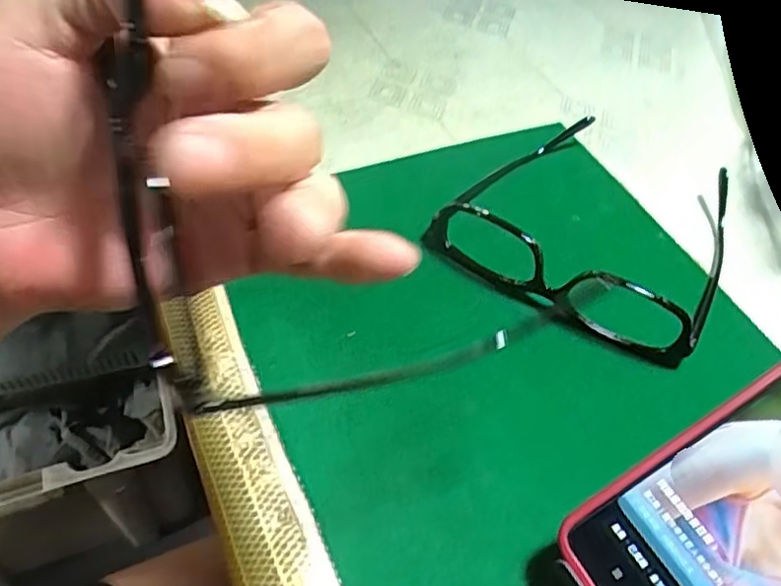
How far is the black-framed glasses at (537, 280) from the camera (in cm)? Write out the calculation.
Edge pixels: (439, 210), (705, 324)
Physical size ≈ 16.6 cm
Apparent size = √((705 − 439)² + (324 − 210)²) = 289 px
Focal length ≈ 640 px
Distance = focal length × physical size / apparent size = 640 × 16.6 / 289 = 36.8 cm
